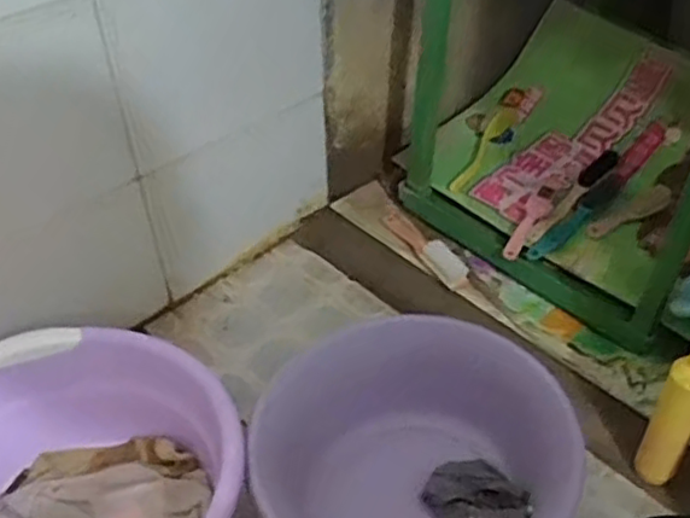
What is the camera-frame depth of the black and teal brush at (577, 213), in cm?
117.6
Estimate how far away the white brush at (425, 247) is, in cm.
126.0
